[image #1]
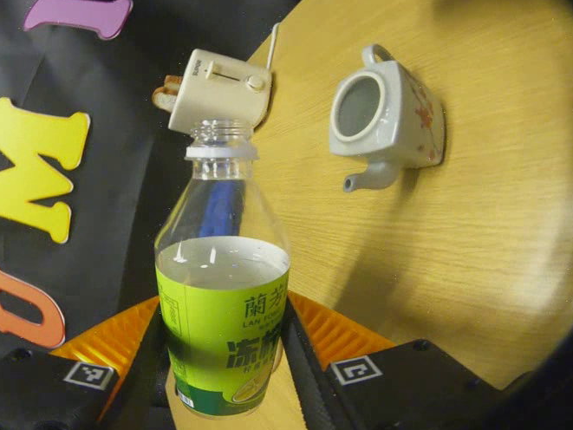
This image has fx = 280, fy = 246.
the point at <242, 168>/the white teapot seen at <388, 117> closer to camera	The point at <242, 168>.
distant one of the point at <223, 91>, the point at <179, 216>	The point at <223, 91>.
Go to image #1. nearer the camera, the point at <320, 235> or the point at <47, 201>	The point at <320, 235>.
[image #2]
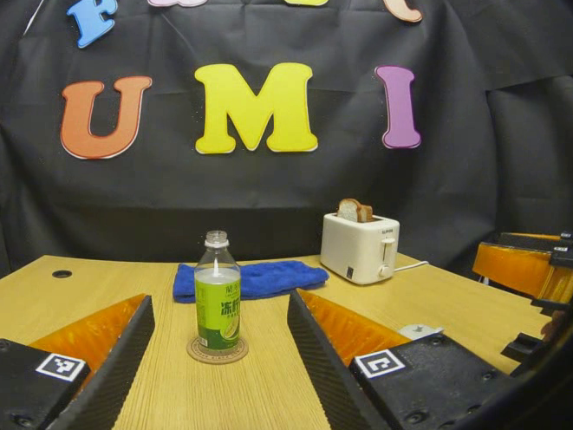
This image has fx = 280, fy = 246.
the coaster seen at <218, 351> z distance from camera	0.326 m.
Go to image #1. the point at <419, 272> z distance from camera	0.162 m.
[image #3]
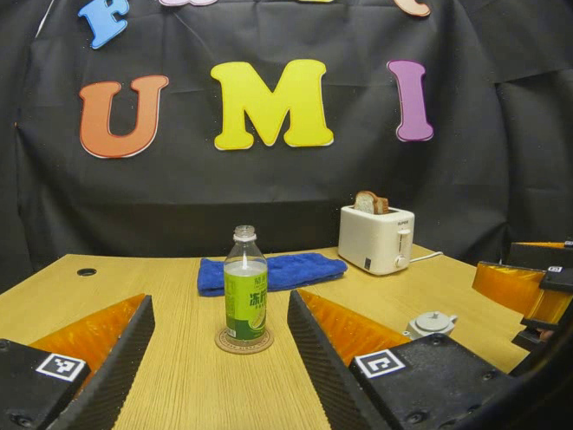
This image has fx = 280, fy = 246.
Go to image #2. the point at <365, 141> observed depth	0.738 m.
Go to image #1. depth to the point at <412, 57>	0.182 m.
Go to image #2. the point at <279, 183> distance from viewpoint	0.708 m.
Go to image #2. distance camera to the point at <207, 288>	0.299 m.
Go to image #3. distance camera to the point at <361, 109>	0.730 m.
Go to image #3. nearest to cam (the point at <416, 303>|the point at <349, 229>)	The point at <416, 303>.
